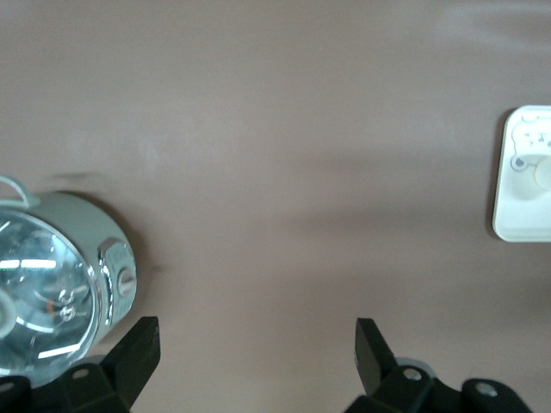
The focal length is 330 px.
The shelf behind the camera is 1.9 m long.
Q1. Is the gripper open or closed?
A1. It is open.

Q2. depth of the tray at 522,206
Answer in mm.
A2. about 557 mm

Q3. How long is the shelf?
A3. The shelf is 1.9 m long.

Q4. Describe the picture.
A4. A pale green pot with a clear lid and a white object with a cartoon animal design sit on a plain greyish-brown surface, with black gripper fingers at the bottom edge.

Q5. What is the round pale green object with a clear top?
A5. It looks like a small electric cooking pot with a glass lid.

